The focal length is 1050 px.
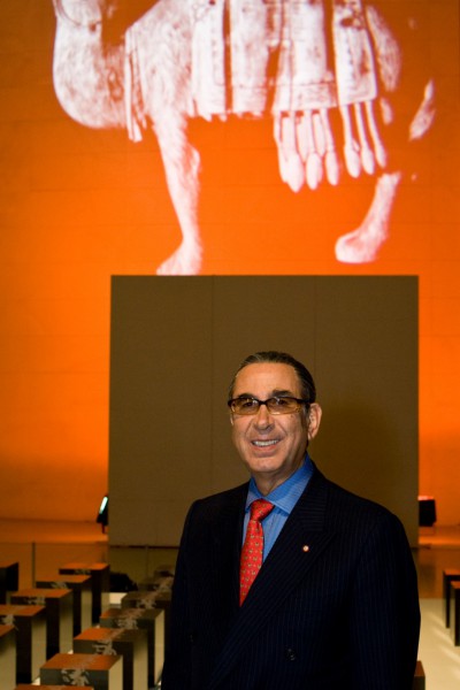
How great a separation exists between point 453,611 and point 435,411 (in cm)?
912

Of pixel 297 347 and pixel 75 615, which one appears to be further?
pixel 297 347

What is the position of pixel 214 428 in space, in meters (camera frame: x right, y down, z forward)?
(-0.18, 0.98, 12.38)

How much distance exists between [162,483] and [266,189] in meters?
6.90

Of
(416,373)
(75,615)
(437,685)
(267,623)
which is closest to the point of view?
(267,623)

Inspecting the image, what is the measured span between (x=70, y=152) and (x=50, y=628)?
12104 mm

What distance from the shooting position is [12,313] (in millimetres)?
18219

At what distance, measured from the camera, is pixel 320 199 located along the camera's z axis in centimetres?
1766

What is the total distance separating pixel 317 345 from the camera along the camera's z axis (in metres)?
12.2

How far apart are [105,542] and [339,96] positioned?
8.56 m

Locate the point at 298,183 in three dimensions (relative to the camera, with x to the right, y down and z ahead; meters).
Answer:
(1.16, -2.73, 17.72)

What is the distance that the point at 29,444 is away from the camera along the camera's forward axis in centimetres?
1808

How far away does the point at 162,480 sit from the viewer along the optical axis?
12539 mm

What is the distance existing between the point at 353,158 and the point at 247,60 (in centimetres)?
246

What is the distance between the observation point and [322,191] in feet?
58.0

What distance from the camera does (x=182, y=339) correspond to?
1255 centimetres

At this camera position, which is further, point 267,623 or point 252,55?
point 252,55

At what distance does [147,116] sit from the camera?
18.1 meters

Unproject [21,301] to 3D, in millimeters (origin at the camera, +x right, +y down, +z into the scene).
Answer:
(-3617, -747, 18188)

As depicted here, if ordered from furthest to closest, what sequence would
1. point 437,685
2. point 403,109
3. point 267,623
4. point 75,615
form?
point 403,109
point 75,615
point 437,685
point 267,623

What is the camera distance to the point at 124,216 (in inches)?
709

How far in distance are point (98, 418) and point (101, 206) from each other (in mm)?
3632

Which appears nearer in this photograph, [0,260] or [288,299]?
[288,299]
